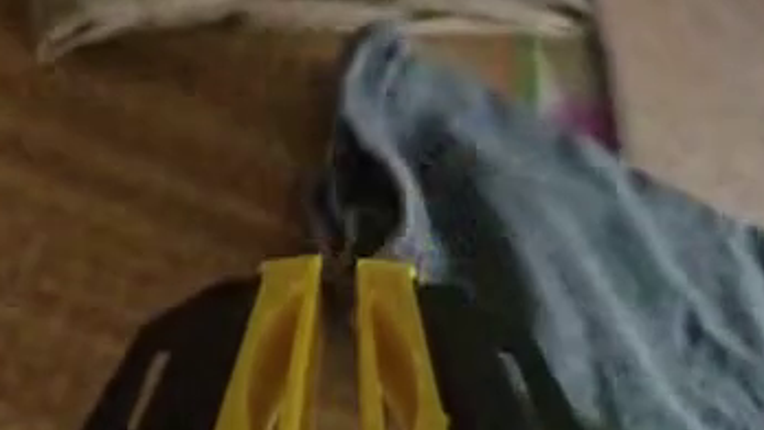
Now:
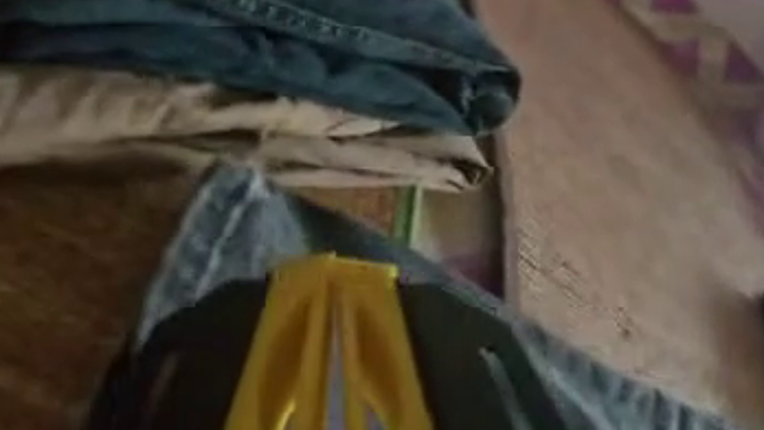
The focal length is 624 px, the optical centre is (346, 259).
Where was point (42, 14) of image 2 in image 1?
out of view
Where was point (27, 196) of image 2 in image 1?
[209, 51]
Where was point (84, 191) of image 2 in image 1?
[257, 45]
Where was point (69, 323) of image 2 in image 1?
[270, 155]
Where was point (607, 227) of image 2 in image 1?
[697, 74]
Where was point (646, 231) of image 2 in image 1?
[732, 80]
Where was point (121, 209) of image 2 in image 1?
[292, 58]
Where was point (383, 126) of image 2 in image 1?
out of view
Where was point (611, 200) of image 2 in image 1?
[697, 51]
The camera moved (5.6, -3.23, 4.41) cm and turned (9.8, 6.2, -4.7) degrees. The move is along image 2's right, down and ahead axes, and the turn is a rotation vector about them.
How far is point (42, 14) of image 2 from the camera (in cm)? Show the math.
Same point in image 1: out of view, so can't triangulate
Estimated depth ~ 26.6 cm
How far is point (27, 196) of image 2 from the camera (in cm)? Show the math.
Same point in image 1: (209, 51)
Lens distortion: too large to triangulate
Estimated depth ~ 28.6 cm
